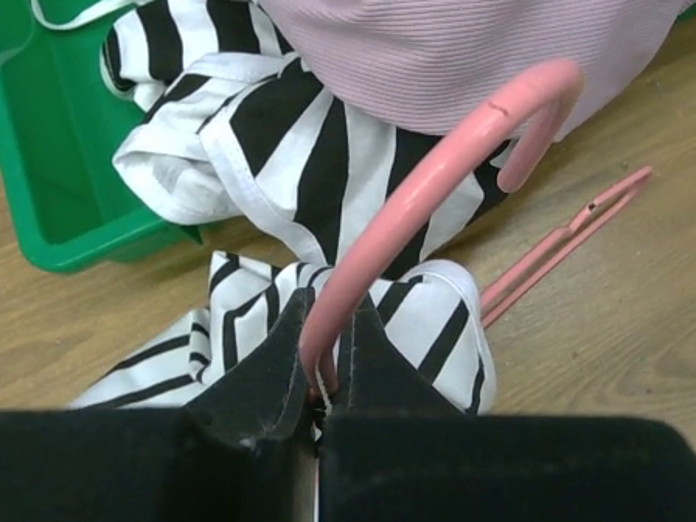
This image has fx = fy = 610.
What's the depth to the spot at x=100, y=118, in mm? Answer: Maybe 340 mm.
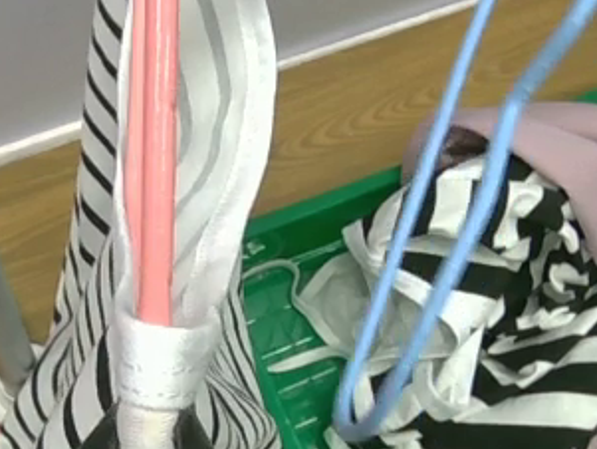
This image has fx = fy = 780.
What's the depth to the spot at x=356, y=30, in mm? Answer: Maybe 635 mm.
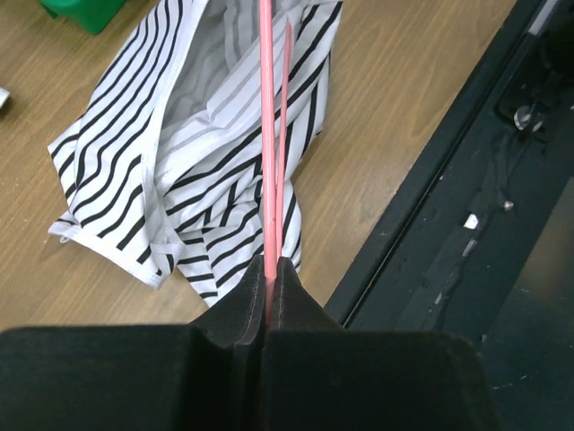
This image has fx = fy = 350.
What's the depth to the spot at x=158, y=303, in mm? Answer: Maybe 330 mm.
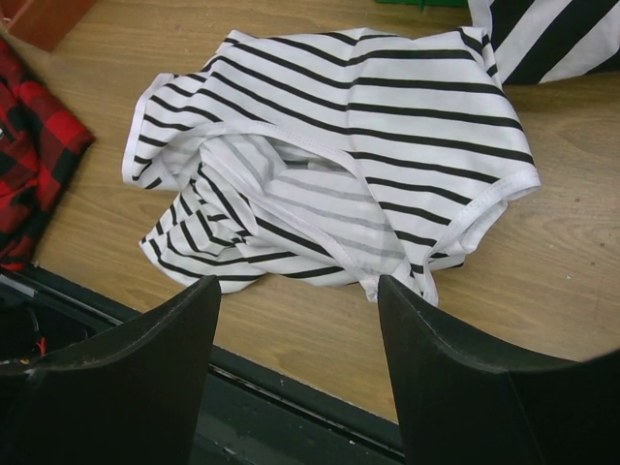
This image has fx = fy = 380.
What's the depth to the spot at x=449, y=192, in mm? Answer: Maybe 248 mm.
